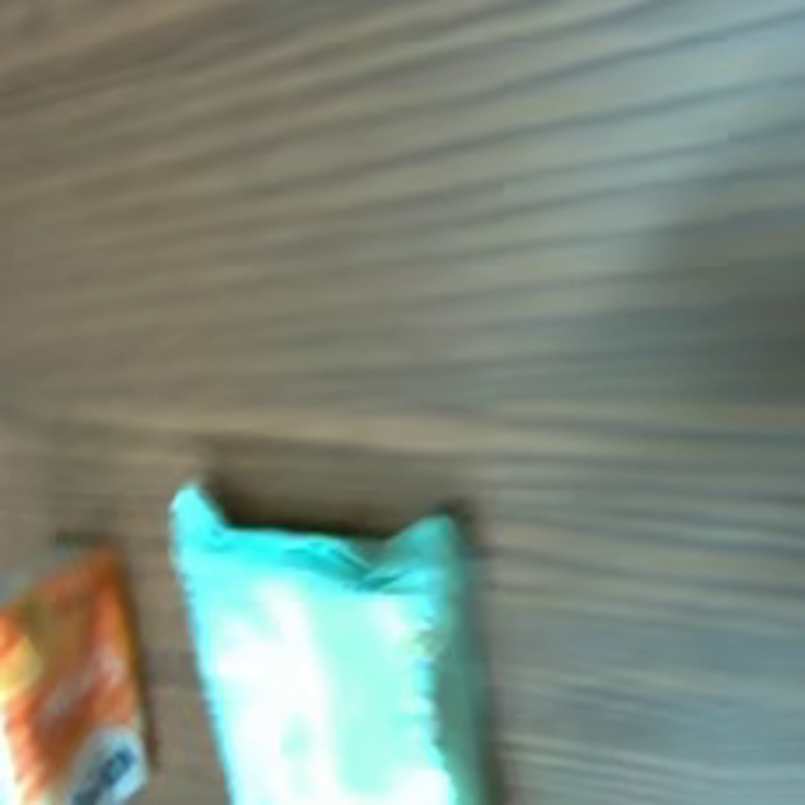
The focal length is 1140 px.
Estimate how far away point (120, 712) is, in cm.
32.1
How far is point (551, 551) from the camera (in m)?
0.28
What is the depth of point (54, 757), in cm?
29.4
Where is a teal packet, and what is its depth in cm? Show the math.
Location: (337, 645)
Edge pixels: (218, 740), (482, 703)
Apparent size = √((482 - 218)² + (740 - 703)²) = 267 px
Real size ≈ 6.9 cm
Distance = focal length × real size / apparent size = 1140 × 6.9 / 267 = 29.5 cm
